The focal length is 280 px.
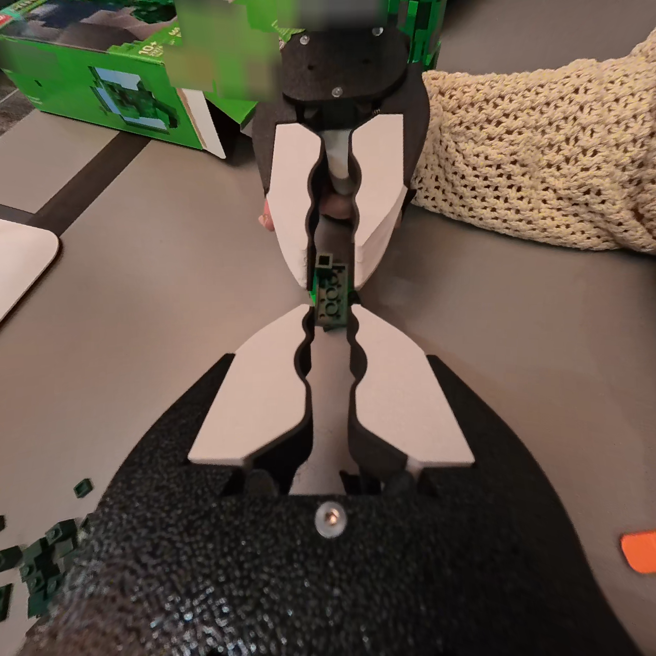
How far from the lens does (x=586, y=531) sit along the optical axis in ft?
0.496

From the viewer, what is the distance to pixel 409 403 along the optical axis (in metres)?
0.077

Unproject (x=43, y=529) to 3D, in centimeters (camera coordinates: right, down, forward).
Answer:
(-17.2, 12.2, 16.6)

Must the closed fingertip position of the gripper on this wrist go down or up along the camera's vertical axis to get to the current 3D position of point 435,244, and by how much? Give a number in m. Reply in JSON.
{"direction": "up", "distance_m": 0.062}

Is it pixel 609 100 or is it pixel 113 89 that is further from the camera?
pixel 113 89

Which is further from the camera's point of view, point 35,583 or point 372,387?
point 35,583

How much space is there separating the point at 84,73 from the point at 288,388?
15.89 inches

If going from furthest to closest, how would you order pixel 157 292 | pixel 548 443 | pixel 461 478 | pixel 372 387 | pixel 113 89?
pixel 113 89 → pixel 157 292 → pixel 548 443 → pixel 372 387 → pixel 461 478

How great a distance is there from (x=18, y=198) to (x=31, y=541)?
0.328 metres

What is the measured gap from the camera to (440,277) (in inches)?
8.76

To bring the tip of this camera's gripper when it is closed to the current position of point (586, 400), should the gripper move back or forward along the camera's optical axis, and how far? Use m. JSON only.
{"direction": "forward", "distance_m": 0.035}

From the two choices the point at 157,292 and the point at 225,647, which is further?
the point at 157,292

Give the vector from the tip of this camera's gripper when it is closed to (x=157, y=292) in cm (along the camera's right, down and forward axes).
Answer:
(-14.4, -2.0, 8.8)

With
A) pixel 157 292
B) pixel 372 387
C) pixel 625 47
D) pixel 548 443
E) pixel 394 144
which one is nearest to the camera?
pixel 372 387

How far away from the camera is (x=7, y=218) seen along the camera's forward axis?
279mm

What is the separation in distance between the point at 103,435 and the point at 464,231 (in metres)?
0.318

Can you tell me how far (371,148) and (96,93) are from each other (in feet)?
1.121

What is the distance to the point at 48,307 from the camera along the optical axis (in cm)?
23.2

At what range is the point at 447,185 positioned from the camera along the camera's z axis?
0.227 metres

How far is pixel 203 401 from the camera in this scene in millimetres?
77

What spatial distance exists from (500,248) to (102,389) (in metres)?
0.329

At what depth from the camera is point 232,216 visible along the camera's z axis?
263 mm

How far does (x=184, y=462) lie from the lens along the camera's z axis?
6.2 cm

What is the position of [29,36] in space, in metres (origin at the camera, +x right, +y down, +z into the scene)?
(-0.292, -0.286, 0.269)

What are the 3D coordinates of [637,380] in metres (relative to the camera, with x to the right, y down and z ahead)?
(0.203, 0.035, 0.181)

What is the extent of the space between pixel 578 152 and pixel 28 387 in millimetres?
429

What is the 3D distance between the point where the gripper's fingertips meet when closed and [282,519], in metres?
0.104
